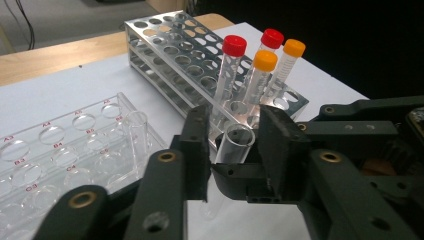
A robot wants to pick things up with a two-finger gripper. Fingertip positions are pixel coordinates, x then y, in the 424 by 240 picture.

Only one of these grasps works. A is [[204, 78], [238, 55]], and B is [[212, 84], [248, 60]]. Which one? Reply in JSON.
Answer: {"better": "A", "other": "blocked"}

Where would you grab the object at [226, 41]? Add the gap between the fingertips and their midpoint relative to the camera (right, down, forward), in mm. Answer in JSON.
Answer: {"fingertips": [[206, 62], [249, 75]], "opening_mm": 43, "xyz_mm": [16, -49, 210]}

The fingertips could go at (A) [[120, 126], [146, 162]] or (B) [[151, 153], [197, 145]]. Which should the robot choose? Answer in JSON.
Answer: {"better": "A", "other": "finger_hits_object"}

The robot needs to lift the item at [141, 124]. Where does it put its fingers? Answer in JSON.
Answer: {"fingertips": [[114, 143], [163, 137]]}

